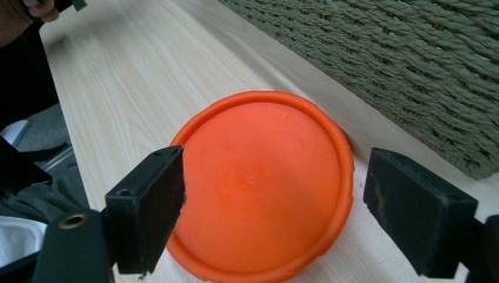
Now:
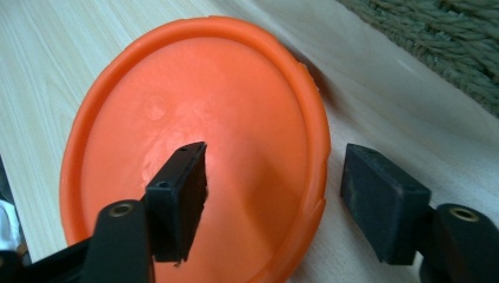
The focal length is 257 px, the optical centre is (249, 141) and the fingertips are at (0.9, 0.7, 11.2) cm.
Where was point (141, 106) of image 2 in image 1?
[214, 144]
